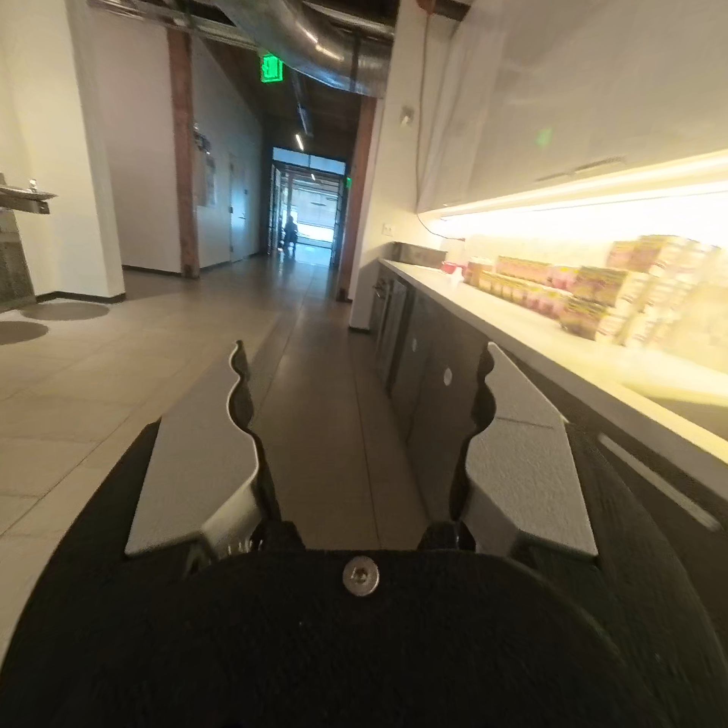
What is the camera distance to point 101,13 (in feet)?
11.331

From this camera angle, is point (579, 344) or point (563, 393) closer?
point (563, 393)

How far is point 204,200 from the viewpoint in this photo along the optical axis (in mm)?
4984

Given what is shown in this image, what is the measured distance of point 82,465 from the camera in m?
1.261

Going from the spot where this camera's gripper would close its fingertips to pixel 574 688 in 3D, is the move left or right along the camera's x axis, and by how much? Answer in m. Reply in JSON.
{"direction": "right", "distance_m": 0.027}

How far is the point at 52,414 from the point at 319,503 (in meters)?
1.406

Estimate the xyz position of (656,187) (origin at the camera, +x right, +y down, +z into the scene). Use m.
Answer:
(0.939, -0.564, 0.979)

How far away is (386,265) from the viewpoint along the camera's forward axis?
2653 millimetres

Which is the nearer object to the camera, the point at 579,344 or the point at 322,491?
the point at 579,344

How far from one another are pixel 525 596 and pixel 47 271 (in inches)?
165.82

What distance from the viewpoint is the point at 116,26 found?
3.480 m

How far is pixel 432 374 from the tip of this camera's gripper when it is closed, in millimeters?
1284

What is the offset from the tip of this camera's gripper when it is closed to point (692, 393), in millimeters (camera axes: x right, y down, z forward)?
(693, 75, 491)

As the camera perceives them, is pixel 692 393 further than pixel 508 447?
Yes

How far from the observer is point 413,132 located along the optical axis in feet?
9.384

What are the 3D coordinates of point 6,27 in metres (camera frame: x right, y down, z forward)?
(-2.632, -2.479, 2.247)

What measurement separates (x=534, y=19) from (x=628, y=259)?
1.336 metres

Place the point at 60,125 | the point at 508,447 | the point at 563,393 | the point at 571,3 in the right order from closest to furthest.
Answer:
the point at 508,447 → the point at 563,393 → the point at 571,3 → the point at 60,125

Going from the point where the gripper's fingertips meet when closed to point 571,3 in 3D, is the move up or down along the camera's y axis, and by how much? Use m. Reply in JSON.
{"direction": "up", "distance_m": 1.367}

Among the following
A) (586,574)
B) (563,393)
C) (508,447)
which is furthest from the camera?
(563,393)

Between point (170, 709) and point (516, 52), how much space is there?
2.328m

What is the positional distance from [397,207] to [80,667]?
11.431 feet

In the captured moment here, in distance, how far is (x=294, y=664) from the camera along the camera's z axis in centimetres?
4.1

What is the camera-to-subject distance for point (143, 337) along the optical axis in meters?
2.497

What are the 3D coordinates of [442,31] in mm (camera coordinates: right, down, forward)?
(664, -2808, 2578)

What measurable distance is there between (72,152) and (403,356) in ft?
10.805

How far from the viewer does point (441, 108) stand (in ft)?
8.718
